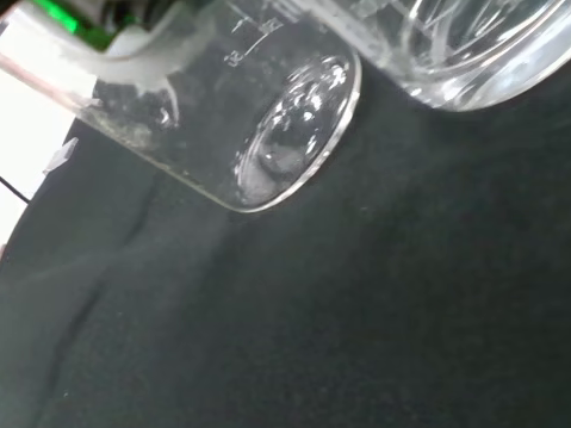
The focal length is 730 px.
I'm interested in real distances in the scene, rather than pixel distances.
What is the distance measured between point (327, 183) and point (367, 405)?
0.234 ft

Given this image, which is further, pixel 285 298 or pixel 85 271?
pixel 85 271

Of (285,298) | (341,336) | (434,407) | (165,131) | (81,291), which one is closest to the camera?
(434,407)

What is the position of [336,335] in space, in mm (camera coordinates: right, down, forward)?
(11, 26, 155)

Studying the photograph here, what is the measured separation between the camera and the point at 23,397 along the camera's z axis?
0.29 metres

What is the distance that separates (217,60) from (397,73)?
6.3 cm

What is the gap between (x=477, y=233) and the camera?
0.14m

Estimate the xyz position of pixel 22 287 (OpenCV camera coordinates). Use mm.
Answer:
(-137, 39, 386)

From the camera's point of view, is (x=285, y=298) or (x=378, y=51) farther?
(x=285, y=298)

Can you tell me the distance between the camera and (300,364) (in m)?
0.16

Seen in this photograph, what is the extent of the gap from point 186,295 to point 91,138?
25.3 centimetres

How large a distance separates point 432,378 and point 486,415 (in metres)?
0.01

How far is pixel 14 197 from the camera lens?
2.356ft

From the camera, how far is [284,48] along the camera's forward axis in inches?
8.28

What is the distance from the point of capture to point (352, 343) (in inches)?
5.89

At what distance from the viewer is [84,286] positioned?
1.010 ft

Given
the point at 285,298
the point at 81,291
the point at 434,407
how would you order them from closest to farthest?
the point at 434,407
the point at 285,298
the point at 81,291

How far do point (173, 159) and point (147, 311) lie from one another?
62 mm

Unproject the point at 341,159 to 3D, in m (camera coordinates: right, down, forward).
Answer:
(0.015, -0.015, 0.193)

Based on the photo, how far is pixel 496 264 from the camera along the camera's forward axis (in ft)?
0.42

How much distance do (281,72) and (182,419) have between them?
0.333ft

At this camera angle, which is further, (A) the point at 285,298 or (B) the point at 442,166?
(A) the point at 285,298

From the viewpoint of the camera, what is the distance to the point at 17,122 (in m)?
0.70
